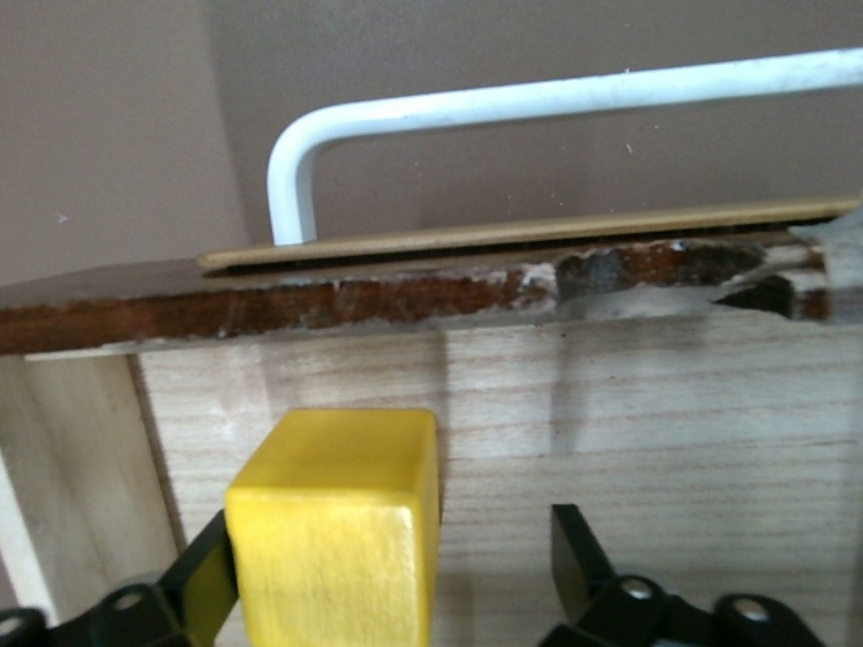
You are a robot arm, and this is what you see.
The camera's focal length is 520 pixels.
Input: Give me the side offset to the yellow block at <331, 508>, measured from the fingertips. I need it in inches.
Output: 0.5 inches left
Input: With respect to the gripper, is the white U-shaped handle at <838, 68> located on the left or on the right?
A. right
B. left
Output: A. right
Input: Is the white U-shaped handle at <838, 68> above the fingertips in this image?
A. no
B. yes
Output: B. yes
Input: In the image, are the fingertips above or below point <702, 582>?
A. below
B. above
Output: B. above
